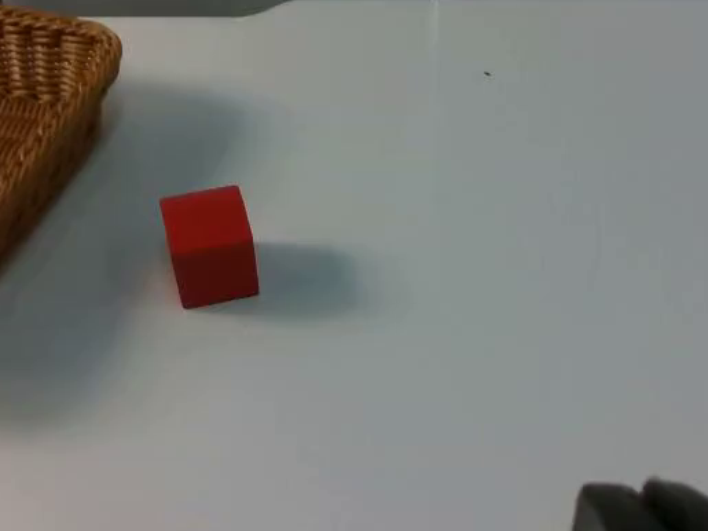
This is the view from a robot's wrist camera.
the cube at (211, 246) width estimate: 47 millimeters
est. length of the cube at (211, 246): 68 millimeters
the cube at (211, 246) camera range: 475 millimeters
